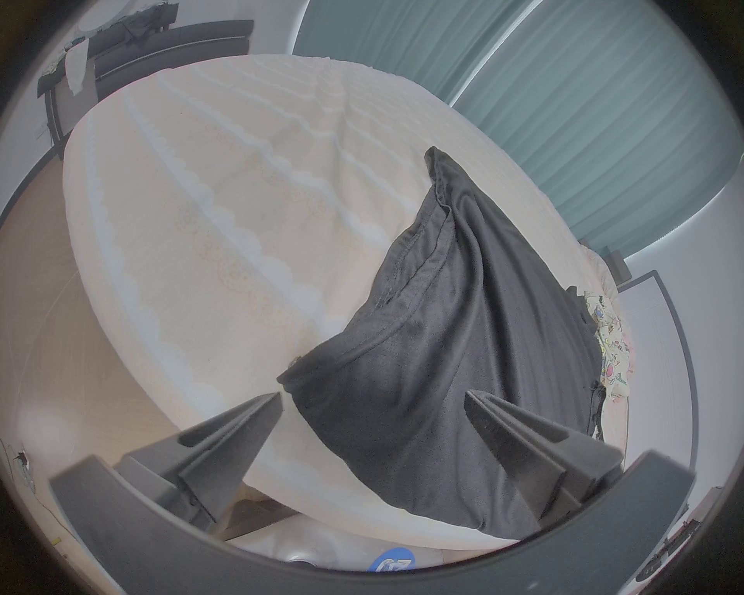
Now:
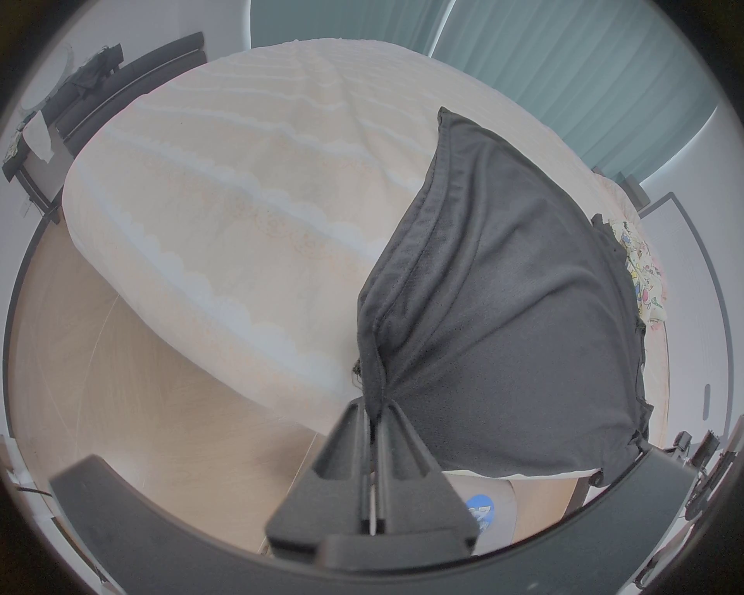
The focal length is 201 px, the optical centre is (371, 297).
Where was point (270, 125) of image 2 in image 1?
[252, 139]
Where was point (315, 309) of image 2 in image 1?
[218, 344]
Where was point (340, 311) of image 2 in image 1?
[241, 352]
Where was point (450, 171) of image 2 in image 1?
[415, 223]
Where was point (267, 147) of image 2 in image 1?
[238, 162]
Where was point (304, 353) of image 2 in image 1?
[198, 384]
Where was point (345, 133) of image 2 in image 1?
[318, 164]
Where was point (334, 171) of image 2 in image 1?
[289, 202]
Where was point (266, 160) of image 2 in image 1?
[230, 176]
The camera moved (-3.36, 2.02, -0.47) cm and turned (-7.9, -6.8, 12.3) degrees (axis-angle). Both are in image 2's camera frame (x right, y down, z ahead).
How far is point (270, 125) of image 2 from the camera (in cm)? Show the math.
Match in image 1: (252, 139)
Lens distortion: too large to triangulate
Estimated depth ≈ 14.8 cm
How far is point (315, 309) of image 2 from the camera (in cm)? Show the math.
Match in image 1: (218, 344)
Lens distortion: too large to triangulate
Estimated depth ≈ 10.6 cm
